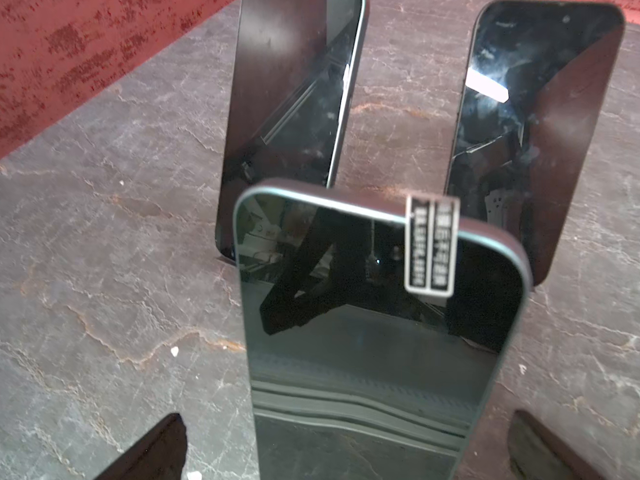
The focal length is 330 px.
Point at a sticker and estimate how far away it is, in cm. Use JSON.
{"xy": [431, 244], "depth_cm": 6.8}
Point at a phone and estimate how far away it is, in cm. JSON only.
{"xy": [375, 365], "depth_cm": 9.0}
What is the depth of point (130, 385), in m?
0.234
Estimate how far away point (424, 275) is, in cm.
7.2
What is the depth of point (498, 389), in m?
0.210
